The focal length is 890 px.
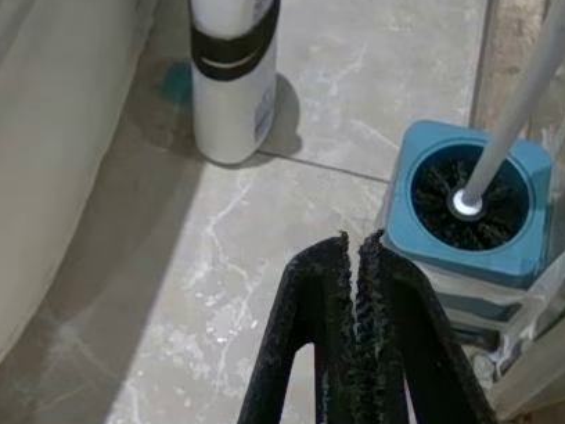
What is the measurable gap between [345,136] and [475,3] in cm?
19.2

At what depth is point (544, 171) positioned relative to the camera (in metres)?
0.571

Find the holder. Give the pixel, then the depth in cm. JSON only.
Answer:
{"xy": [478, 202], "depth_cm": 57.1}

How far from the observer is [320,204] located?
2.419 feet

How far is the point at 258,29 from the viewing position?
603mm

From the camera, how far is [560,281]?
20.43 inches

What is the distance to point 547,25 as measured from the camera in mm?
426

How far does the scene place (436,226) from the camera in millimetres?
567

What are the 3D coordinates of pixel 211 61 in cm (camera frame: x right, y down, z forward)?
(-5.1, -10.1, 62.4)

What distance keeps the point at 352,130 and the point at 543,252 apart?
0.858ft

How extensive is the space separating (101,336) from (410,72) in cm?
35.4

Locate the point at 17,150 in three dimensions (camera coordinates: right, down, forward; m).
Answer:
(-0.173, -0.039, 0.581)

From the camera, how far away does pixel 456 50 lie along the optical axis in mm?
820

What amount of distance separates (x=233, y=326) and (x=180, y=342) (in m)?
0.042

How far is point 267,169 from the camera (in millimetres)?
745
